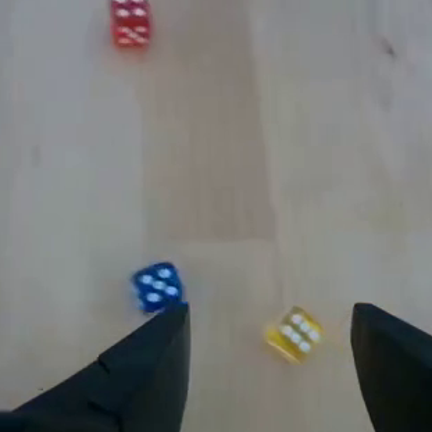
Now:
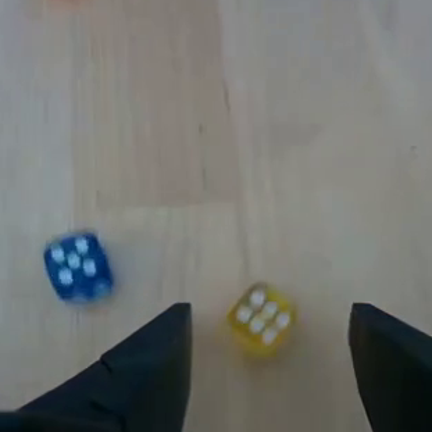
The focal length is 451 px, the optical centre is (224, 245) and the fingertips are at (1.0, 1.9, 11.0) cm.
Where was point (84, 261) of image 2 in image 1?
[168, 284]
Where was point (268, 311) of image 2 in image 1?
[303, 329]
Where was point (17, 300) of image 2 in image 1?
[103, 314]
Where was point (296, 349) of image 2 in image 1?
[318, 357]
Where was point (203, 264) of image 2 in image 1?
[248, 289]
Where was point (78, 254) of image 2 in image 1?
[162, 279]
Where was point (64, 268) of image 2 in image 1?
[151, 290]
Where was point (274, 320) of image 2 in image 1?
[307, 335]
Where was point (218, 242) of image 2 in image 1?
[259, 272]
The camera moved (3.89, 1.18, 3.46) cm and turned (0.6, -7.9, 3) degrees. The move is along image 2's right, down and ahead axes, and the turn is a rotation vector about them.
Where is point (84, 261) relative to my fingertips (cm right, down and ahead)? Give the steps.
Same point in image 1: (168, 284)
Lens distortion: small
Without the rotation = (168, 284) rotated by (-0.6, 7.9, -3) degrees = (233, 290)
Parallax in x = 233 - 84 = 149 px
Pixels from centre = 233 - 224 = 9 px
Depth = (focal length * move right - pixels from centre * move ahead) / parallax = (451 * 3.89 - 9 * 3.46) / 149 = (1754.39 - 31.14) / 149 = 1723.25 / 149 = 11.6 cm
Right of the camera = (x - centre x) * depth / focal length = (84 - 224) * 11.6 / 451 = -3.6 cm
Down from the camera = (y - centre y) * depth / focal length = (261 - 245) * 11.6 / 451 = 0.4 cm
From the fingertips = (right, down, depth) - fingertips = (-3.6, 0.4, 11.6) - (1.0, 1.9, 11.0) = (-4.6, -1.5, 0.6) cm
If I closed now, would that point be between the fingertips? maybe
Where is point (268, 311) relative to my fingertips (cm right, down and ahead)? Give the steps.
Same point in image 1: (303, 329)
Lens distortion: small
Without the rotation = (303, 329) rotated by (-0.6, 7.9, -3) degrees = (374, 331)
Parallax in x = 374 - 268 = 106 px
Pixels from centre = 374 - 224 = 150 px
Depth = (focal length * move right - pixels from centre * move ahead) / parallax = (451 * 3.89 - 150 * 3.46) / 106 = (1754.39 - 519) / 106 = 1235.39 / 106 = 11.7 cm
Right of the camera = (x - centre x) * depth / focal length = (268 - 224) * 11.7 / 451 = 1.1 cm
Down from the camera = (y - centre y) * depth / focal length = (311 - 245) * 11.7 / 451 = 1.7 cm
From the fingertips = (right, down, depth) - fingertips = (1.1, 1.7, 11.7) - (1.0, 1.9, 11.0) = (0.1, -0.2, 0.7) cm
If I closed now, would that point be between the fingertips? maybe
